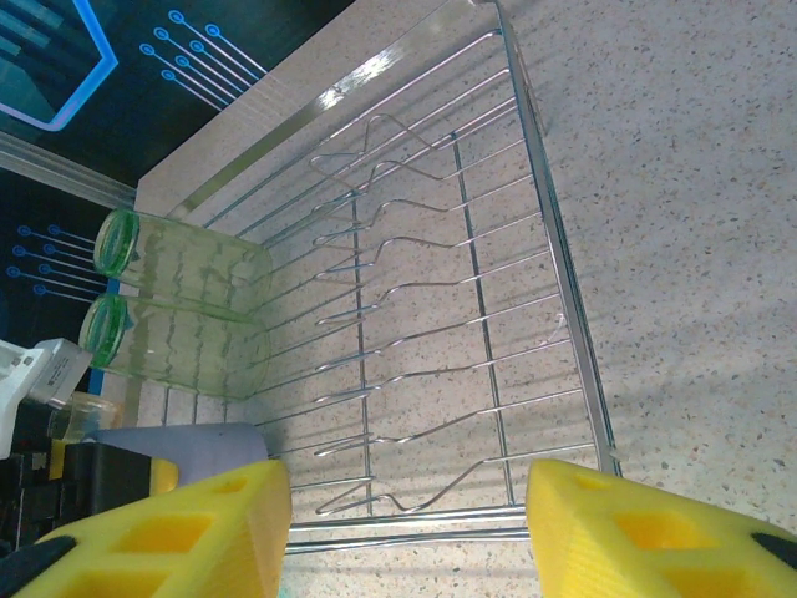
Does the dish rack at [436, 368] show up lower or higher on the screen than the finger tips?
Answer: higher
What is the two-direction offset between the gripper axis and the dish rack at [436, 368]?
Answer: right: 0.025 m, down: 0.135 m
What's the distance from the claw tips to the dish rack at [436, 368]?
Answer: 0.278 m
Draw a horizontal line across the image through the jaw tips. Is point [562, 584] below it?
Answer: yes
